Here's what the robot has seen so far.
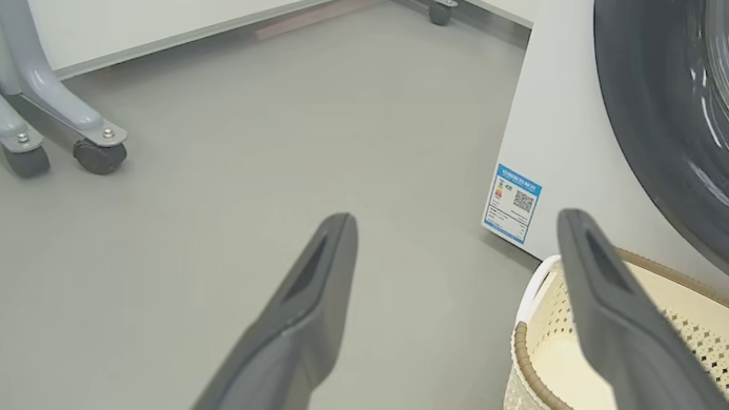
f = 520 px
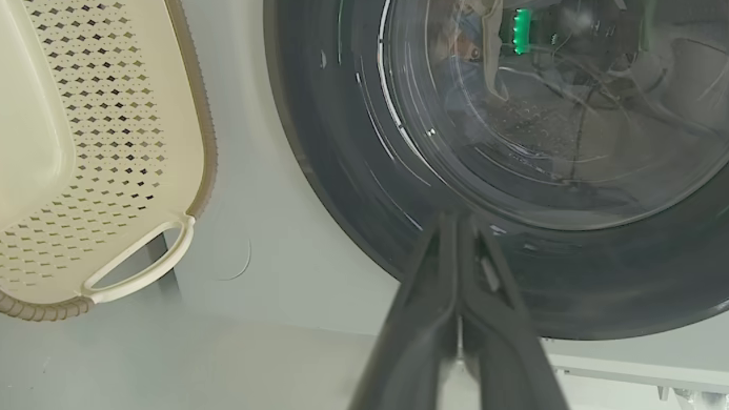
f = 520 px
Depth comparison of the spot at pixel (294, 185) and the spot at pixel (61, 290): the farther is the spot at pixel (294, 185).
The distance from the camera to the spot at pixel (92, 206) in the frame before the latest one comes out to 67 cm.
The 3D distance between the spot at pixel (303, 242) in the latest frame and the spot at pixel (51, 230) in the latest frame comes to 19 cm.
